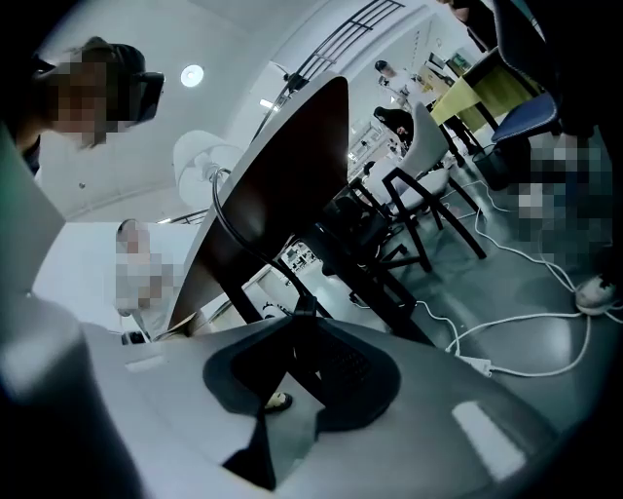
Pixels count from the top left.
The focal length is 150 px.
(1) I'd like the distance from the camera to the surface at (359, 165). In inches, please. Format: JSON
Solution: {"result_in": 105.3}
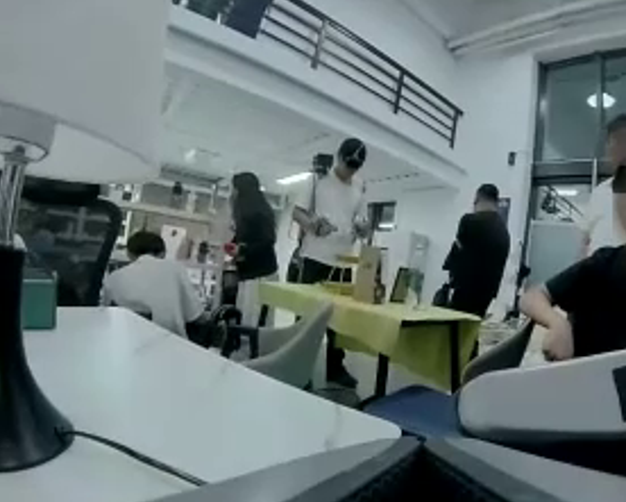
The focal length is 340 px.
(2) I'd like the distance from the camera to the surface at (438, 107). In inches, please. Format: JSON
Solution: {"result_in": 183.7}
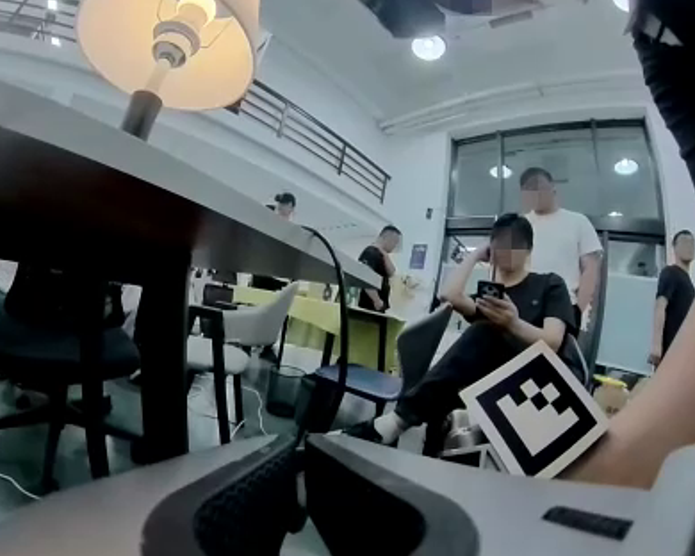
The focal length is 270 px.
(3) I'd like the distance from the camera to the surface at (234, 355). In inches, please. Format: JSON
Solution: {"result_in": 38.0}
